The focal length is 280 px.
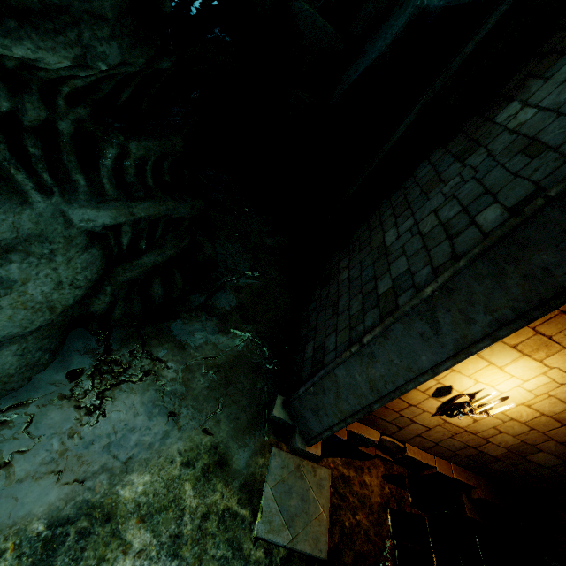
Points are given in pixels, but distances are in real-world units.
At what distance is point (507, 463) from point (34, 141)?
8.32m

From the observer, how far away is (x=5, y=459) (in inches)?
122

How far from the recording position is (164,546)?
3.26 metres

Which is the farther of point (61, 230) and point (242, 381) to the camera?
point (242, 381)

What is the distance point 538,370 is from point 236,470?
4.29 metres

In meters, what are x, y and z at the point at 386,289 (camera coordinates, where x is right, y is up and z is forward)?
(1.63, -0.10, 4.47)

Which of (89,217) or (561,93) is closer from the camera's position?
(89,217)

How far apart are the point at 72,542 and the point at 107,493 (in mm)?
459

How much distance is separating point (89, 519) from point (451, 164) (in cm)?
705

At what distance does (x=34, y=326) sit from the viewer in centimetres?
337

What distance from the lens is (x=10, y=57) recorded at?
2139 mm

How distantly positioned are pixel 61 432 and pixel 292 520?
3252 millimetres

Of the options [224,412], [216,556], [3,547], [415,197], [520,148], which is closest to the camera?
[3,547]

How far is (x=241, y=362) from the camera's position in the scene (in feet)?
17.3

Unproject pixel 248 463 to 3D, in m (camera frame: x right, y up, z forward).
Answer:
(-0.51, -2.69, 4.20)

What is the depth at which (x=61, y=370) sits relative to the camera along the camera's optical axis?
3875mm

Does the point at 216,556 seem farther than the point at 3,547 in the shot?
Yes

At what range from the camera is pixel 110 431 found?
12.0ft

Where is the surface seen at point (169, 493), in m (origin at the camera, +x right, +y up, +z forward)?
(-1.44, -2.65, 3.57)

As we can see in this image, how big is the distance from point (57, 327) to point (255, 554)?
155 inches

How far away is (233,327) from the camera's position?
18.8 ft

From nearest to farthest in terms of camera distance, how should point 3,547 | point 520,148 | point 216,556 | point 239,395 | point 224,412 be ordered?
point 3,547 < point 216,556 < point 520,148 < point 224,412 < point 239,395

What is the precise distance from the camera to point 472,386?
158 inches
